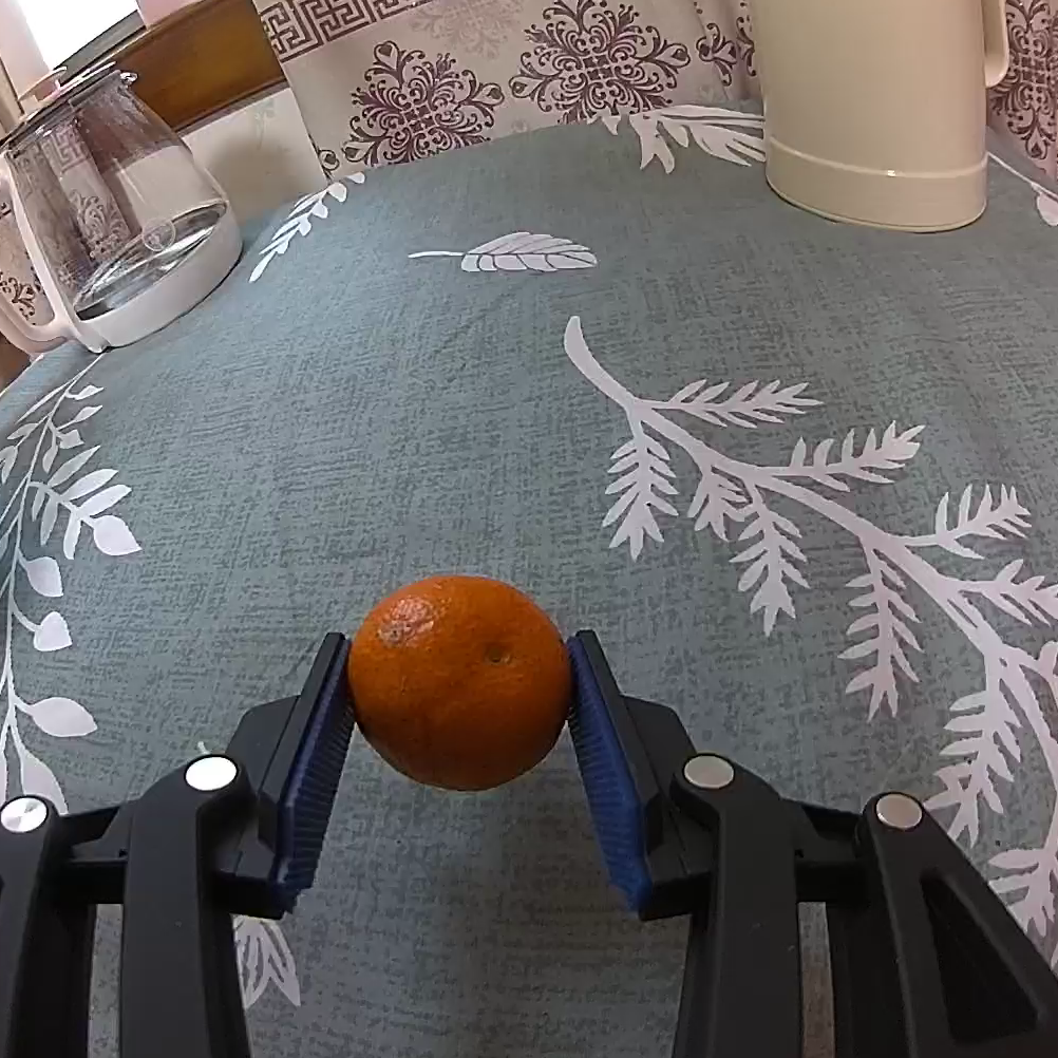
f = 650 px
The tangerine at x=456, y=665 has a width of 3.8 centimeters.
Of the tangerine at x=456, y=665 and the cream thermos jug at x=837, y=51, the camera is closer to the tangerine.
